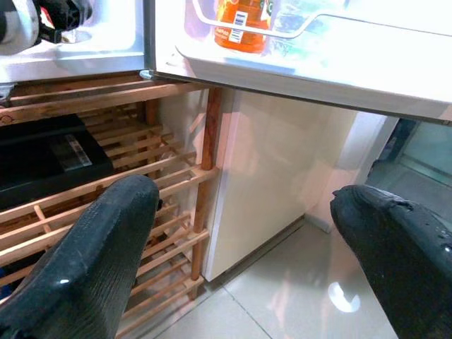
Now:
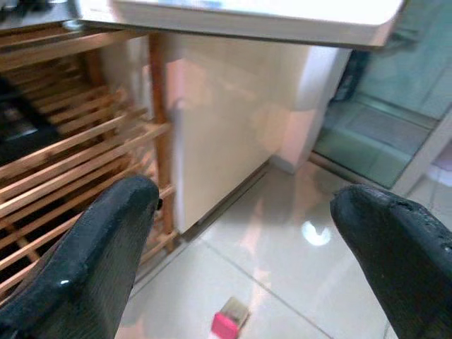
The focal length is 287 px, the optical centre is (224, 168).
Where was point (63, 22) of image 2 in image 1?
[140, 71]
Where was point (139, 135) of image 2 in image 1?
[184, 180]
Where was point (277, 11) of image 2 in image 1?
[347, 81]
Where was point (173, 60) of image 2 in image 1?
[229, 112]
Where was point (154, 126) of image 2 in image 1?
[200, 171]
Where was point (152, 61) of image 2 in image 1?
[208, 110]
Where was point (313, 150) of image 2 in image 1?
hidden
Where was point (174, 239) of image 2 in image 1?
[199, 286]
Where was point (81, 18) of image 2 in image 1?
[156, 69]
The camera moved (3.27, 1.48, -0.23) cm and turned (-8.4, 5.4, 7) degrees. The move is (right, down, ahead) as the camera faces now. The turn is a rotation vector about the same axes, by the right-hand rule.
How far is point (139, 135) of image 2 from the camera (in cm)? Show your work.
Match in image 1: (184, 180)
Lens distortion: small
With the camera's turn undone = (184, 180) rotated by (8.4, -5.4, -7) degrees = (155, 144)
Parallax in x = 155 − 139 = 16 px
Pixels from centre = 155 − 224 = -69 px
Depth = (focal length × move right − pixels from centre × move ahead) ÷ parallax = (287 × 3.27 − (-69) × (-0.23)) ÷ 16 = (938.49 − 15.87) ÷ 16 = 922.62 ÷ 16 = 57.7 cm
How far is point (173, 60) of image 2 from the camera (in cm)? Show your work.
Match in image 1: (229, 112)
Lens distortion: small
With the camera's turn undone = (229, 112) rotated by (8.4, -5.4, -7) degrees = (192, 68)
Parallax in x = 192 − 173 = 19 px
Pixels from centre = 192 − 224 = -32 px
Depth = (focal length × move right − pixels from centre × move ahead) ÷ parallax = (287 × 3.27 − (-32) × (-0.23)) ÷ 19 = (938.49 − 7.36) ÷ 19 = 931.13 ÷ 19 = 49.0 cm
